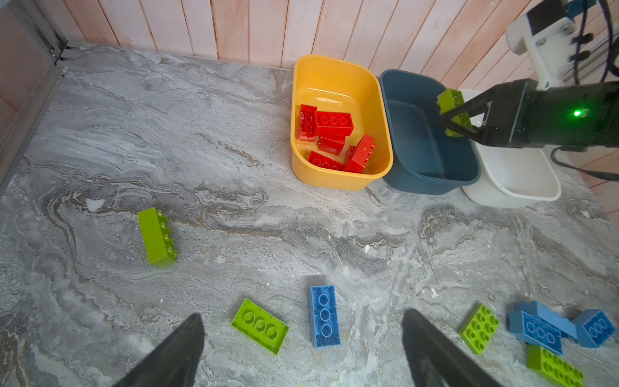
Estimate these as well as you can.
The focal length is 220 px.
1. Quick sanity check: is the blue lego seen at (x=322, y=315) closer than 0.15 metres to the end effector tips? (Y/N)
N
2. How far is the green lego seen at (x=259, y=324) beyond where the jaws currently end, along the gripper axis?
10.5 centimetres
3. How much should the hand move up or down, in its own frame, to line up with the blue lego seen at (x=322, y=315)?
Down 15.9 centimetres
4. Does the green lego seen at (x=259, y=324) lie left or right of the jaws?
Left
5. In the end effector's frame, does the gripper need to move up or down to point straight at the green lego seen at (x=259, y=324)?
Down
